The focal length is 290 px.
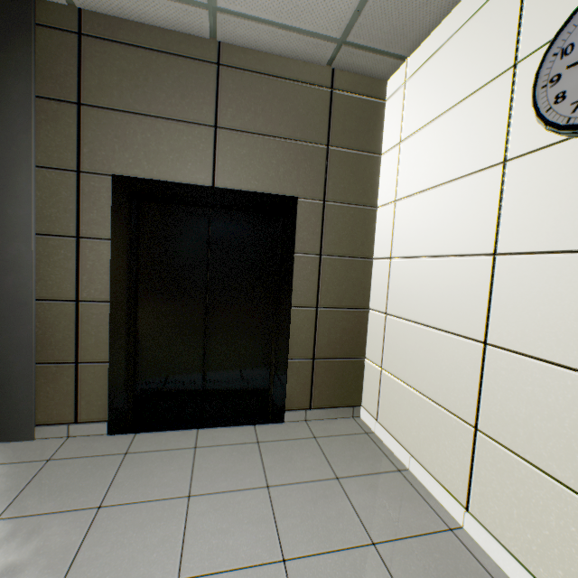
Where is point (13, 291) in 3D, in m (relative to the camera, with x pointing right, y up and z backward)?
(-2.06, -0.02, -2.16)

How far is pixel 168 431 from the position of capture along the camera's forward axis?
8.21 ft

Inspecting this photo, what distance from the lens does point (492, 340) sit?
5.22 ft

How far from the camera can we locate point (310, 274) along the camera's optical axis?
8.93ft

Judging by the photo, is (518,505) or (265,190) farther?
(265,190)

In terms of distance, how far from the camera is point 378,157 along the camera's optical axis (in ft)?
9.15

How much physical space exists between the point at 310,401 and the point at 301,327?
0.75 metres

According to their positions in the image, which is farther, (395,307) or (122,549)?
(395,307)

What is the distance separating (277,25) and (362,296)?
2335 millimetres

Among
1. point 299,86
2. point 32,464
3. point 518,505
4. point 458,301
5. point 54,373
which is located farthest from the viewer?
point 299,86

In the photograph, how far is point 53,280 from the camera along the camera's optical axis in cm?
224

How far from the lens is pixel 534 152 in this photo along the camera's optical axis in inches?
55.9

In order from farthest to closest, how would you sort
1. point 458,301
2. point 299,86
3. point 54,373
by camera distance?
point 299,86
point 54,373
point 458,301

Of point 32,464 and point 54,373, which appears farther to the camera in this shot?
point 54,373

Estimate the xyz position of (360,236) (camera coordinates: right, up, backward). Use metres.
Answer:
(0.70, 0.51, -2.81)

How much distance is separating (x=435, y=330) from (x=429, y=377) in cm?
34

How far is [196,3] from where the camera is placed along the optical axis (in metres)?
2.05

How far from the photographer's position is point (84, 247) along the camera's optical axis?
2.27 m

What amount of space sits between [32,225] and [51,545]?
2030 mm

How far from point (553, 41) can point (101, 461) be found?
3518 millimetres

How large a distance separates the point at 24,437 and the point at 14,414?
20 cm

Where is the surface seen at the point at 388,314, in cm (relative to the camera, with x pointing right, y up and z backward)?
(89, -23, -256)

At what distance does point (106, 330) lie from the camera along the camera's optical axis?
236cm
